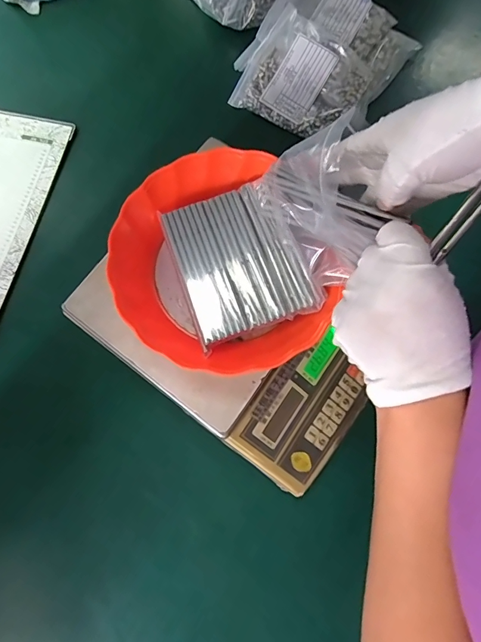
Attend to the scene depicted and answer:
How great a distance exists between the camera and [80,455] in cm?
46.0

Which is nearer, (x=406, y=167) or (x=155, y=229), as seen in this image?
(x=406, y=167)

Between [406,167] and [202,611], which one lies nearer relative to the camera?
[406,167]

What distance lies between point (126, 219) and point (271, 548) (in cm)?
37.2

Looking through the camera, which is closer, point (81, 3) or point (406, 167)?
point (406, 167)

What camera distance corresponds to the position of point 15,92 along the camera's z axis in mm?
597

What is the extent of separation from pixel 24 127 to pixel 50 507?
513mm

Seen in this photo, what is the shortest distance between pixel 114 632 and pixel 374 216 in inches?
18.84

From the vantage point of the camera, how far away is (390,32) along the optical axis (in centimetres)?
53.3

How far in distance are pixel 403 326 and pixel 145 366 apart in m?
0.231

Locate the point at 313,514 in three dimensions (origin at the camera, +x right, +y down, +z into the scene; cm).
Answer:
(7.7, 20.3, 44.2)

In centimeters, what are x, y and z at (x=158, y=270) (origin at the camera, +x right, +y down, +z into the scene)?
(-8.2, -5.2, 37.8)

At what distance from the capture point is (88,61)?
61.7 centimetres

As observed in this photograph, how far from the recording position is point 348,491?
1.457ft

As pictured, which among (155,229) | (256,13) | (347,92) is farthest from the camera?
(256,13)

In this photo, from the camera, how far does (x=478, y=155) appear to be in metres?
0.220

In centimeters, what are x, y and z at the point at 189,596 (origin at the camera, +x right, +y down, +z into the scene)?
(-5.4, 28.2, 43.0)

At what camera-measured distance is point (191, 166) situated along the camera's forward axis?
1.214 feet

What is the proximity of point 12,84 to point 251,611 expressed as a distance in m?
0.816

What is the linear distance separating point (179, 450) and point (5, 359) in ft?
0.802

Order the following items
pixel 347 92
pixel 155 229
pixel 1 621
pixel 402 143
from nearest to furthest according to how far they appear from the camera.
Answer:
pixel 402 143, pixel 155 229, pixel 1 621, pixel 347 92

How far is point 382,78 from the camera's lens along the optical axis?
0.540 metres

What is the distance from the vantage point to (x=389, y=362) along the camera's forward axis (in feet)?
0.822
